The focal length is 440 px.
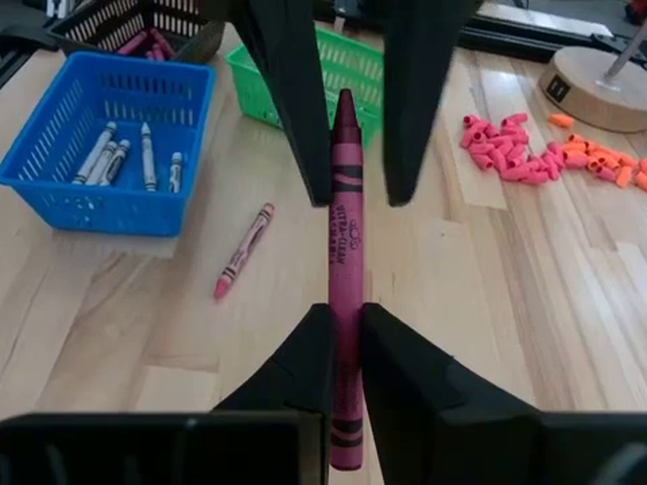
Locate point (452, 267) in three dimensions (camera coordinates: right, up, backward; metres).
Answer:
(0.100, -0.020, -0.342)

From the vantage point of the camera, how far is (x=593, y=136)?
0.501 m

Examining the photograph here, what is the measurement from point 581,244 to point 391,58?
1.136 feet

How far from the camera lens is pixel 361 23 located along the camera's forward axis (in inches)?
22.28

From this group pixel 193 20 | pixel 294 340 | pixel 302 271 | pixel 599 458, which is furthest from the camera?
pixel 193 20

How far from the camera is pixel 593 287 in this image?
356mm

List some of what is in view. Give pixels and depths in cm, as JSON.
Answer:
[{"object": "maroon crayon", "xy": [343, 257], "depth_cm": 10.4}]

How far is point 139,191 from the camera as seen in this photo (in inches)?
10.34

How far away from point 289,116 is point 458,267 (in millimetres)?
272

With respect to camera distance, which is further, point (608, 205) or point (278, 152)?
point (608, 205)

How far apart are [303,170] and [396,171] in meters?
0.022

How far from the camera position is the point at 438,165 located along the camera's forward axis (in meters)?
0.422

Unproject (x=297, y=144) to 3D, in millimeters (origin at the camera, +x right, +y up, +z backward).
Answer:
(-6, 23, -102)

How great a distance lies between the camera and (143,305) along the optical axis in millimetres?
276

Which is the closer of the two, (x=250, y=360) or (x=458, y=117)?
(x=250, y=360)

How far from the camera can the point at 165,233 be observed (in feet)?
1.001

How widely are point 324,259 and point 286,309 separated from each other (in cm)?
5.2

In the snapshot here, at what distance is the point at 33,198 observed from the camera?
26.5 cm
